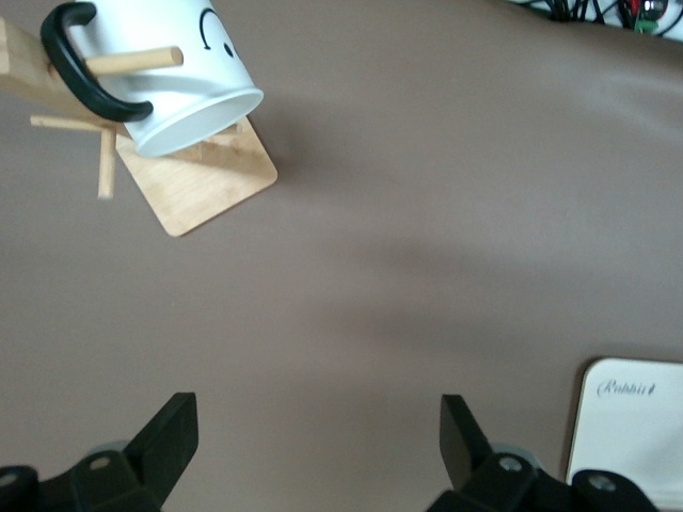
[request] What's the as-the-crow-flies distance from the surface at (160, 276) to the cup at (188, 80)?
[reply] About 35.8 cm.
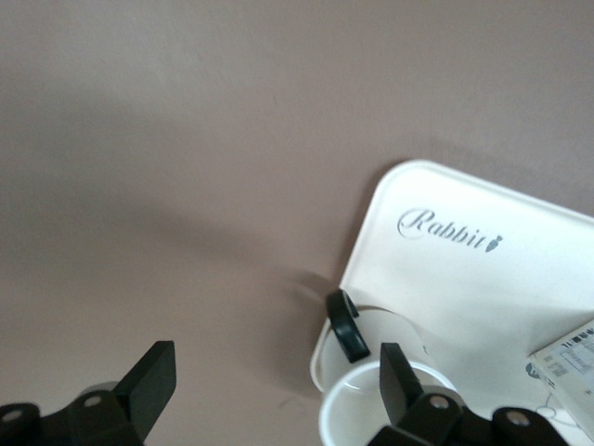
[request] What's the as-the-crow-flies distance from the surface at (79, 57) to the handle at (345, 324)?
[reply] About 27.3 cm.
